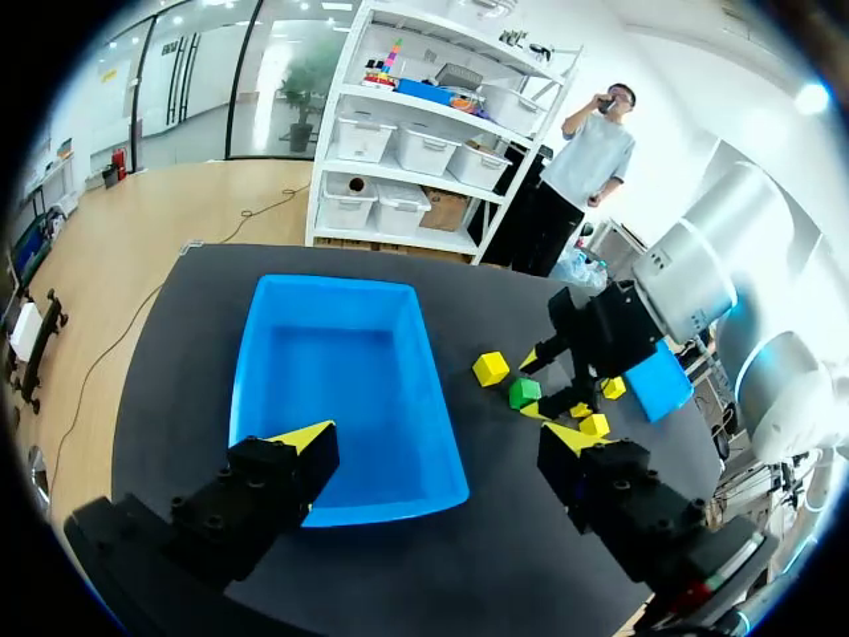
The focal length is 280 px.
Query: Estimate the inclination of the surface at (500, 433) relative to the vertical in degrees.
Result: 90 deg
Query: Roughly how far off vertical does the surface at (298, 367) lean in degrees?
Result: 90 deg
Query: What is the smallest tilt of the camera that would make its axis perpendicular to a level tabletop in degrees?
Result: 47 deg
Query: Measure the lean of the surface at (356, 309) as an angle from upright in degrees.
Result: 4 deg
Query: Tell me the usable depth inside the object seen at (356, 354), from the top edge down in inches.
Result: 2.7 inches
